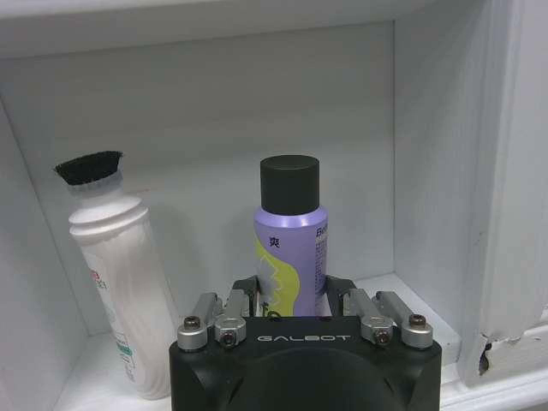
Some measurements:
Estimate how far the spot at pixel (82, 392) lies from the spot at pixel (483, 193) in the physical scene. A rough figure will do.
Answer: 27 cm
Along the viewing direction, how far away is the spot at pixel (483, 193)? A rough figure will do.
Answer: 18 cm
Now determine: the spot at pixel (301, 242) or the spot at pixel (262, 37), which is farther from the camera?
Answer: the spot at pixel (262, 37)
